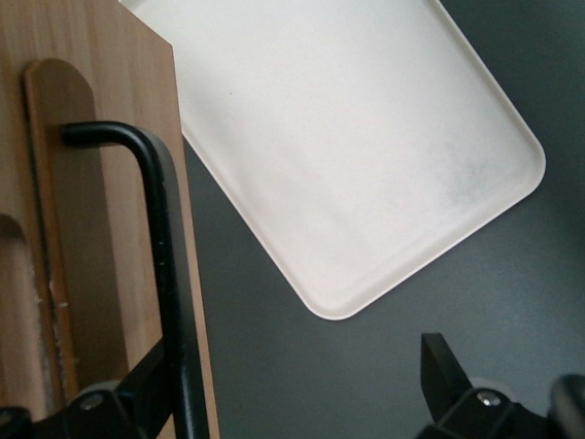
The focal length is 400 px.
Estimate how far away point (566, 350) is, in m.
0.385
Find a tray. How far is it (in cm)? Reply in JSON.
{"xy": [348, 121], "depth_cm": 38.2}
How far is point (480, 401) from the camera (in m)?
0.095
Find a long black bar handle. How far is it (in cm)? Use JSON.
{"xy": [151, 155], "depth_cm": 13.0}
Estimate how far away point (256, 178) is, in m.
0.391
